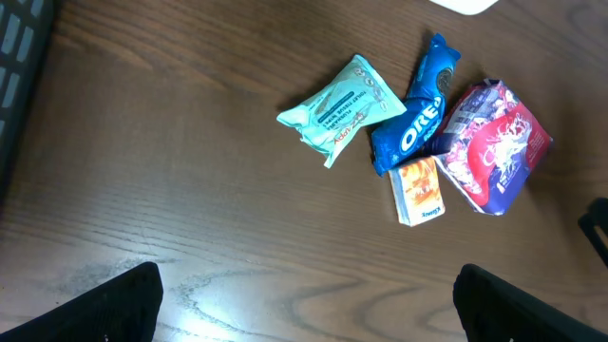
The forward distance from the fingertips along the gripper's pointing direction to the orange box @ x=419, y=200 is 0.24 m.
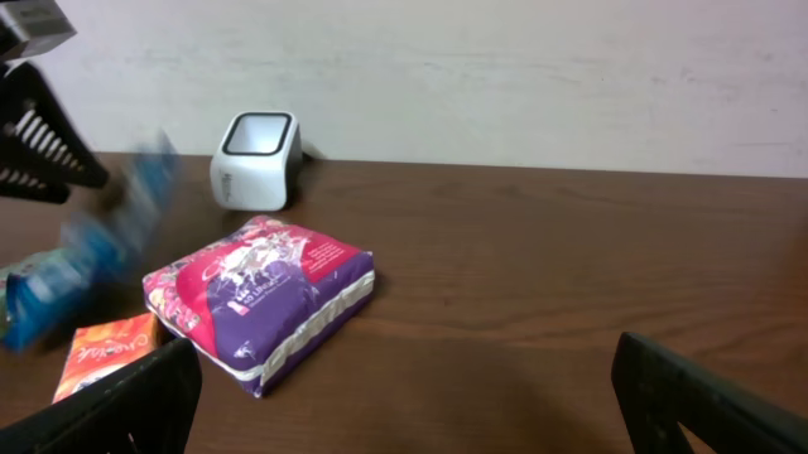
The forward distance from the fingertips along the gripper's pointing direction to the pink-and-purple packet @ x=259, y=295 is 0.15 m.
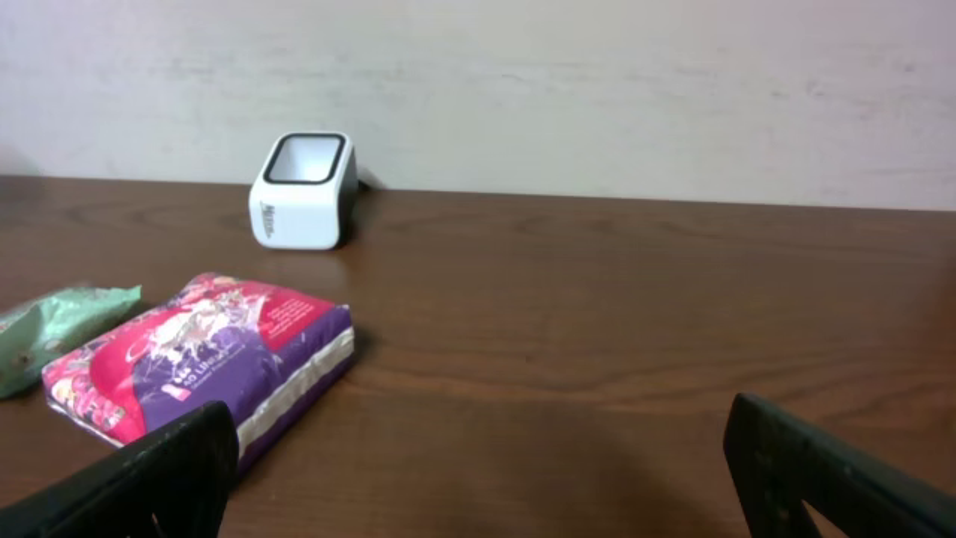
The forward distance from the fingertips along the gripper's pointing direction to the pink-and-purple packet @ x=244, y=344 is 0.16 m.
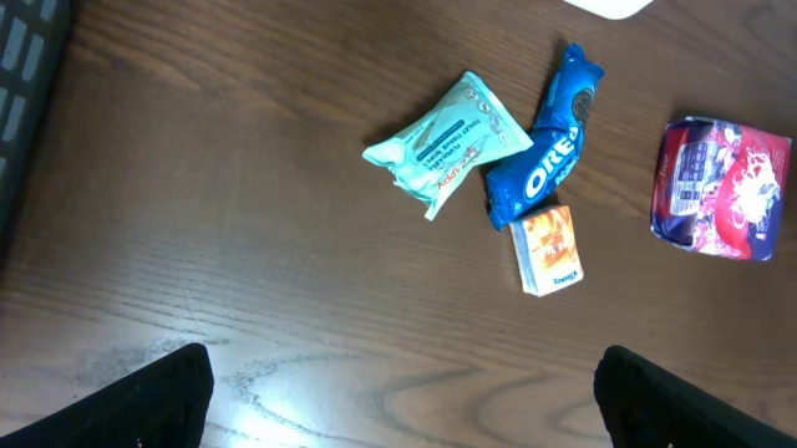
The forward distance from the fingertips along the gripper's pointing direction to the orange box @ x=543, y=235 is 0.25 m.
